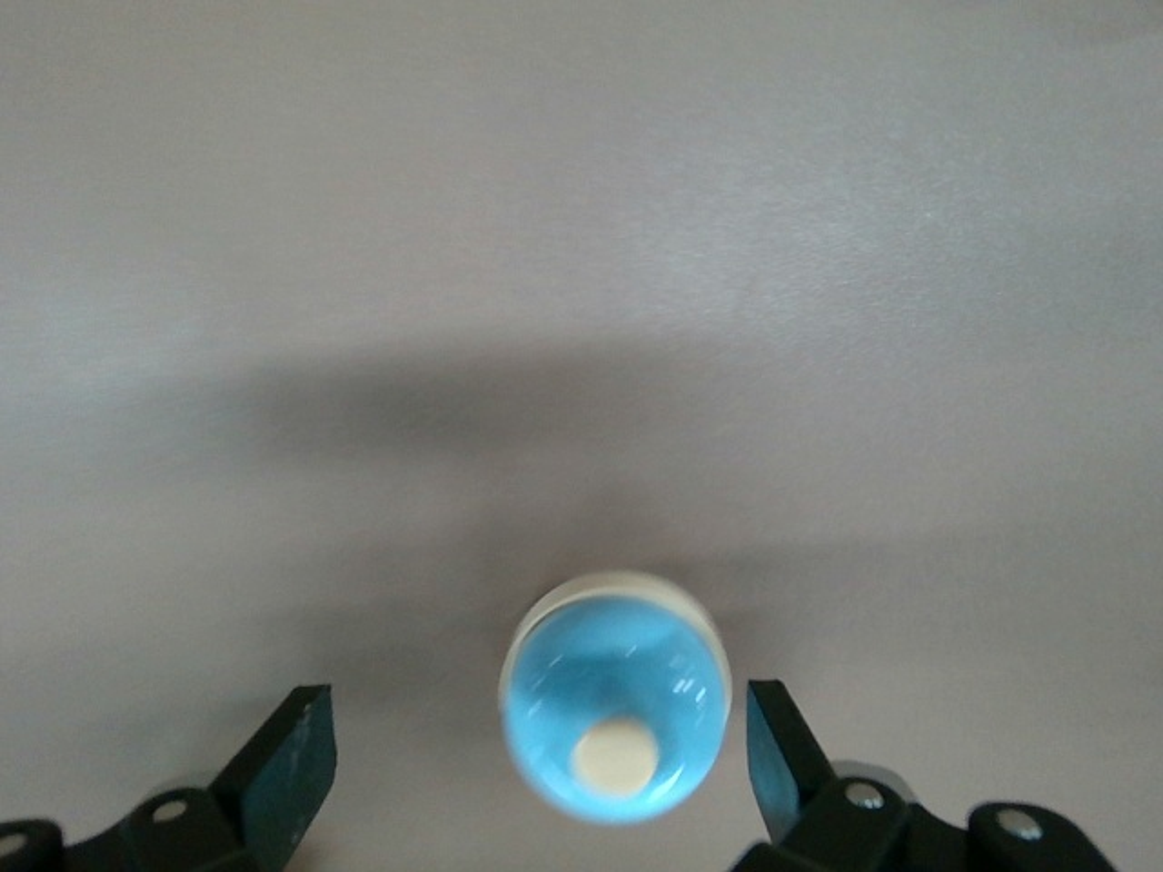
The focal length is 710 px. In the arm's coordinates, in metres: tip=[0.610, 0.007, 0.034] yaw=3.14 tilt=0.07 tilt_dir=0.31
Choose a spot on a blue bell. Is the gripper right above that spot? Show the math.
Blue bell: at (616, 700)
Spot straight below the gripper: (544, 672)
Offset right in the picture ≈ 0.018 m
Offset up in the picture ≈ -0.005 m
Picture right, in the arm's axes = (cos(yaw), sin(yaw)) = (cos(3.14), sin(3.14)) = (-1.000, 0.002)
Picture up, in the arm's axes = (-sin(yaw), cos(yaw)) = (-0.002, -1.000)
Move = offset right * picture right + offset up * picture up = 0.018 * (-1.000, 0.002) + (-0.005) * (-0.002, -1.000) = (-0.018, 0.005) m
Target = tip + move = (0.610, 0.007) + (-0.018, 0.005) = (0.592, 0.012) m
Length of the move = sqrt((-0.018)^2 + 0.005^2) = 0.019 m
Lined up (within 0.02 m)? 0.019 < 0.02, so yes
